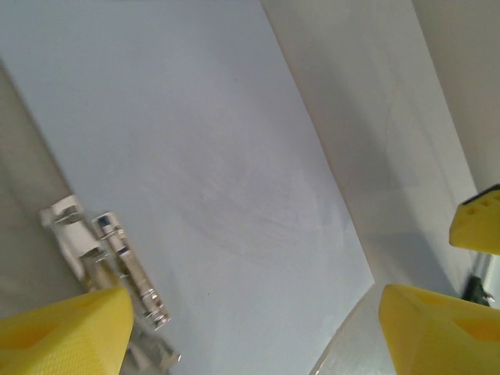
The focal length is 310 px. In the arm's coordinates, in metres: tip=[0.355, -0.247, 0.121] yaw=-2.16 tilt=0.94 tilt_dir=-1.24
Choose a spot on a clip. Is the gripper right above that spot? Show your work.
Clip: at (117, 266)
Where the gripper would land: (137, 286)
Error right in the image ≈ -0.012 m
Error up in the image ≈ 0.011 m
Image right, in the arm's axes = (cos(yaw), sin(yaw)) = (cos(-2.16), sin(-2.16)) = (-0.556, -0.831)
Image up, in the arm's axes = (-sin(yaw), cos(yaw)) = (0.831, -0.556)
Move = error right * image right + error up * image up = -0.012 * (-0.556, -0.831) + 0.011 * (0.831, -0.556) = (0.016, 0.004) m
New position = tip + move = (0.355, -0.247) + (0.016, 0.004) = (0.371, -0.243) m
Distance to move = sqrt(0.016^2 + 0.004^2) = 0.016 m
Lined up (within 0.02 m)? 0.016 < 0.02, so yes
